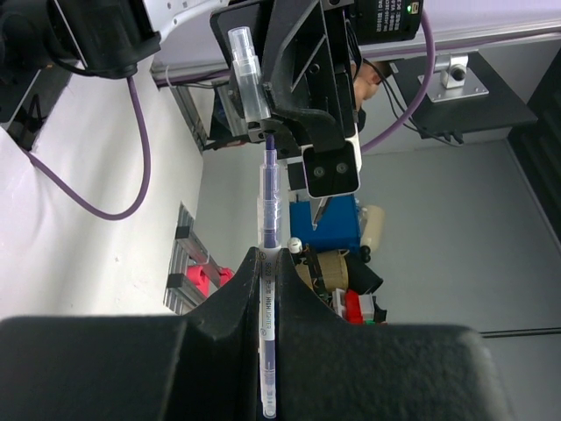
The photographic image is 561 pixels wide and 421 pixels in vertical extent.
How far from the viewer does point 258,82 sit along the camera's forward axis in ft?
0.420

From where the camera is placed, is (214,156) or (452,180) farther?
(452,180)

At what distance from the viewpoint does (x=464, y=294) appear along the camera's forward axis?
271.1 centimetres

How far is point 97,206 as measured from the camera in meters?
0.483

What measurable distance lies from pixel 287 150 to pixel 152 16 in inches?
9.50

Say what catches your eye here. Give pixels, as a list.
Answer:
- clear cap [249, 74]

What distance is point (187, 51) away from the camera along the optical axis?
2.262 feet

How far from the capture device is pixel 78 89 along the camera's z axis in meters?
0.458

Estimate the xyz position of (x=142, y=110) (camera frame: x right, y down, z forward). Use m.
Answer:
(-0.271, -0.195, 0.642)

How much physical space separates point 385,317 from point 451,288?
2.188ft

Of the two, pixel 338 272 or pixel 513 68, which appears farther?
pixel 513 68

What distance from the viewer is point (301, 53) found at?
0.177 metres

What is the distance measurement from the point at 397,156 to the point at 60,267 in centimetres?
335.3

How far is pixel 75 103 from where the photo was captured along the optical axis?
1.483 ft

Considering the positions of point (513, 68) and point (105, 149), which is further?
point (513, 68)

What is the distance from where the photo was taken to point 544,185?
9.946ft

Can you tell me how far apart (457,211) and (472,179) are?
420mm

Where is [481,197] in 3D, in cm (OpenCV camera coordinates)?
(181.2, -14.2, 313.9)
